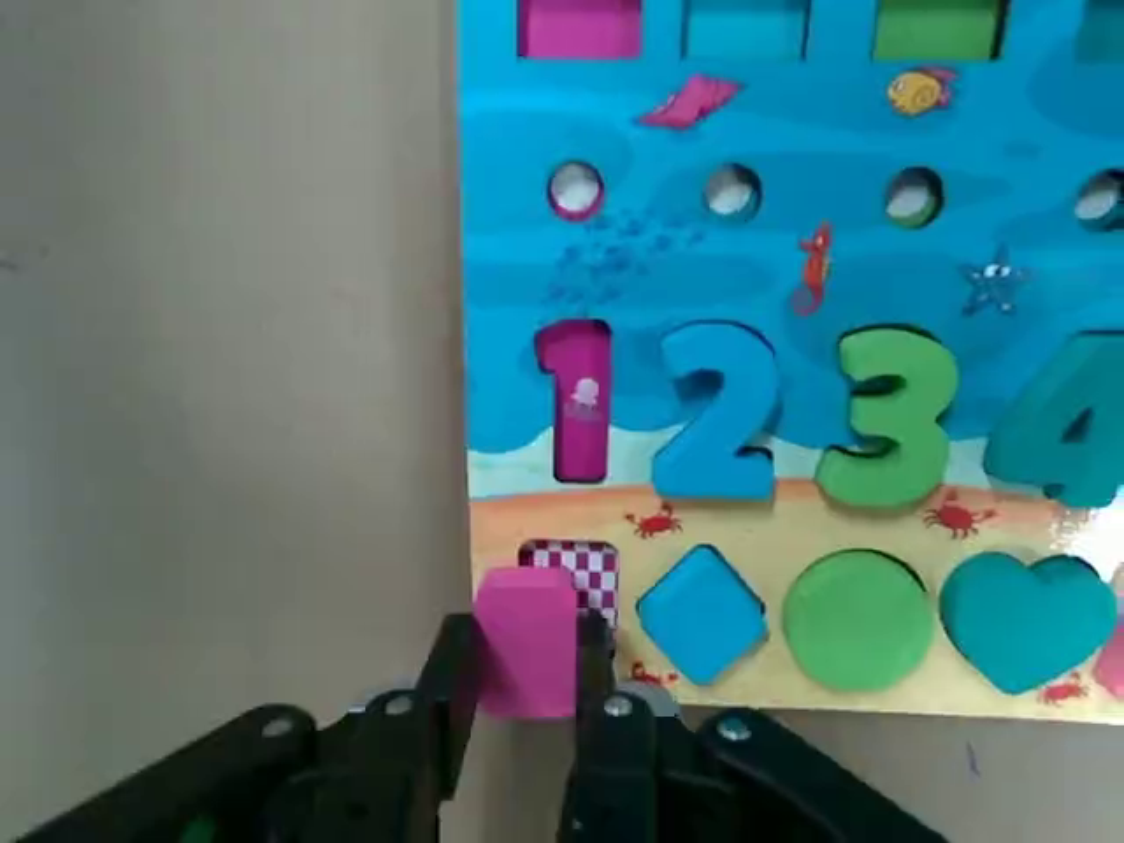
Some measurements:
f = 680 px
1. distance from camera to the small pink block at column 524, row 606?
(A) 7 cm
(B) 15 cm
(B)
2. Does a 6 cm opening suffice to grasp the small smooth block at column 1024, row 622 across its width?
(A) Yes
(B) No
(A)
3. Please give distance of the small smooth block at column 1024, row 622 from the small pink block at column 524, row 606.
(A) 12 cm
(B) 8 cm
(C) 17 cm
(A)
4. Could you estimate how far the small smooth block at column 1024, row 622 is from the camera?
(A) 16 cm
(B) 2 cm
(C) 8 cm
(D) 4 cm
(A)
